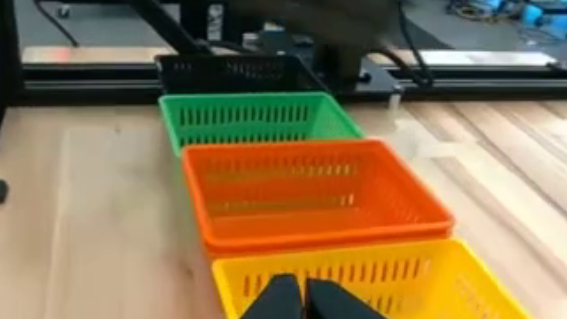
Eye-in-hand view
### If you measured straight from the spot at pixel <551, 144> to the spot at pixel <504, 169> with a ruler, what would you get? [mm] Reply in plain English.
The spot at pixel <551, 144> and the spot at pixel <504, 169> sit about 98 mm from each other.

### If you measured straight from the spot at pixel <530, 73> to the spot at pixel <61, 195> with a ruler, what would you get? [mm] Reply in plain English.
The spot at pixel <530, 73> and the spot at pixel <61, 195> sit about 617 mm from each other.

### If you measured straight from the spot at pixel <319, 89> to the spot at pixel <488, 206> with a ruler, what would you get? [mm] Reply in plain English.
The spot at pixel <319, 89> and the spot at pixel <488, 206> sit about 188 mm from each other.

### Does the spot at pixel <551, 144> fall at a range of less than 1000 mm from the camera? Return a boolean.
true

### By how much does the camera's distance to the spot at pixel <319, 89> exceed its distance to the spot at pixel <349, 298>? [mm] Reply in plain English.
With the spot at pixel <349, 298> set to zero depth, the spot at pixel <319, 89> sits at 470 mm.

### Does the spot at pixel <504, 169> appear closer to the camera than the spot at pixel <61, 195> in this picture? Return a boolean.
false

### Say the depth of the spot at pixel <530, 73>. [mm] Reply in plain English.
The depth of the spot at pixel <530, 73> is 776 mm.

